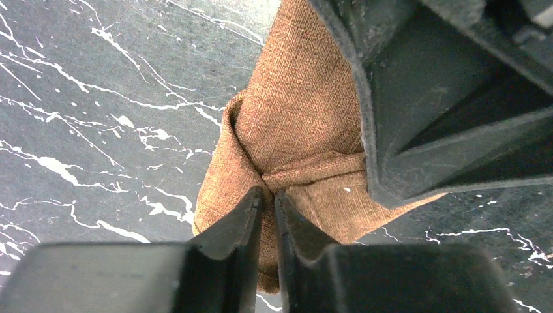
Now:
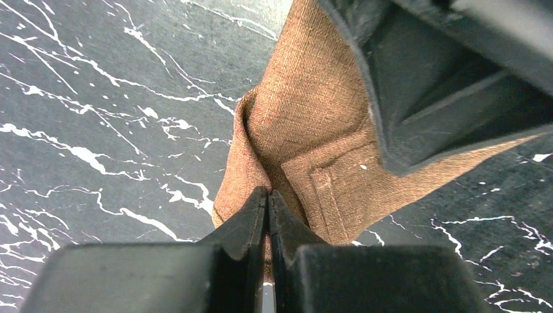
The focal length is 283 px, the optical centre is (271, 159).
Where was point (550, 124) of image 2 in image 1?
moved
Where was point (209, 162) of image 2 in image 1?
[191, 173]
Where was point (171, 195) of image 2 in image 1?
[152, 208]
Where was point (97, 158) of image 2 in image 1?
[68, 169]
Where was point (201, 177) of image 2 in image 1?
[184, 189]
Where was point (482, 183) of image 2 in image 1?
[479, 196]
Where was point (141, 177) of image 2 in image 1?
[118, 189]
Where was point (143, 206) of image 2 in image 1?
[122, 219]
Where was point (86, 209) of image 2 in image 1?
[59, 222]
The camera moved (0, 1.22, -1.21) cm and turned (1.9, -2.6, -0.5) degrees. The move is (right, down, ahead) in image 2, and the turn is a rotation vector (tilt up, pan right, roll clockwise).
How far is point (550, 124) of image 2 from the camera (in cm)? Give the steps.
In image 1: it moved, so can't triangulate
Depth ≈ 7.8 cm
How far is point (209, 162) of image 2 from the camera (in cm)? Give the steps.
In image 1: (191, 173)
Lens distortion: small
With the camera's turn undone = (191, 173) rotated by (-1.9, 2.6, 0.5) degrees = (204, 182)
Disparity in y = 182 − 162 = 20 px
Pixels from centre = 182 − 159 = 23 px
Depth = (focal length × move down − pixels from centre × move ahead) ÷ disparity = (283 × 1.22 − 23 × (-1.21)) ÷ 20 = (345.26 − (-27.83)) ÷ 20 = 373.09 ÷ 20 = 18.7 cm
